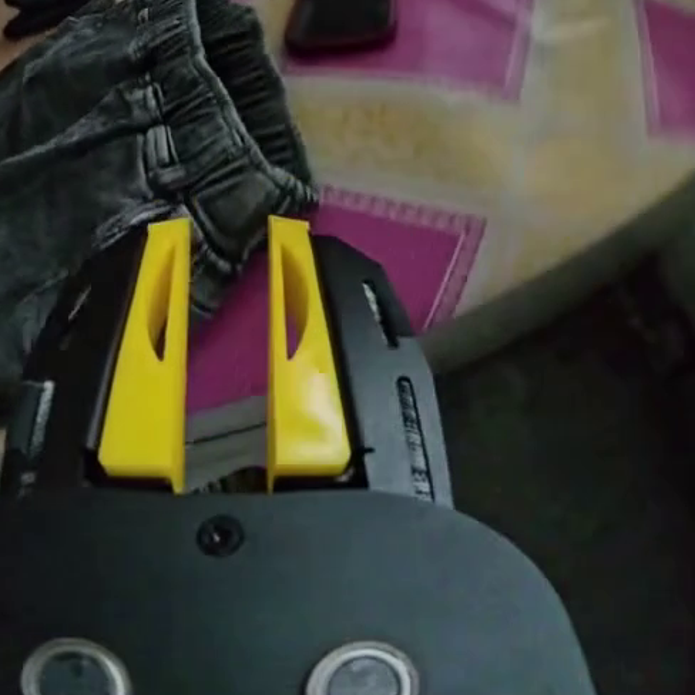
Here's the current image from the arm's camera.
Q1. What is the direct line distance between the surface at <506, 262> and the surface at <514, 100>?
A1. 15.2 cm.

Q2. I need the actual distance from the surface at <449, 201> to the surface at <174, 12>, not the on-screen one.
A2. 39.4 cm.

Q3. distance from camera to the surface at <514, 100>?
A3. 30.3 cm.

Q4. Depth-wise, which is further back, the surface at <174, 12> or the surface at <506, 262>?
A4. The surface at <174, 12>.

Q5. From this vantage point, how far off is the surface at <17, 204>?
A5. 32.2 cm.

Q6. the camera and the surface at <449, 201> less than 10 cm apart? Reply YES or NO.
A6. NO.

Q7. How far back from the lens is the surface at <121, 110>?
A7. 31.4 cm.

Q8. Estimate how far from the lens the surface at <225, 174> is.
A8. 28.2 cm.

